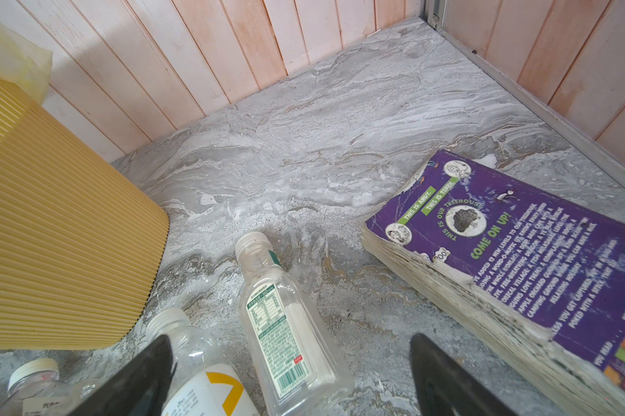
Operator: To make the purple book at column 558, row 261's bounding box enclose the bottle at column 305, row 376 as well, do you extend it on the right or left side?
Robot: left
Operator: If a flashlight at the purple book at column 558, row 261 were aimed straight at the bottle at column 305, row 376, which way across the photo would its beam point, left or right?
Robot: left
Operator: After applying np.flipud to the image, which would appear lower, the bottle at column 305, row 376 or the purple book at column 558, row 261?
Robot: the purple book
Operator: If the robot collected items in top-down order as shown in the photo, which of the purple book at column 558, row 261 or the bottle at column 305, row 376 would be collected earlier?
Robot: the purple book
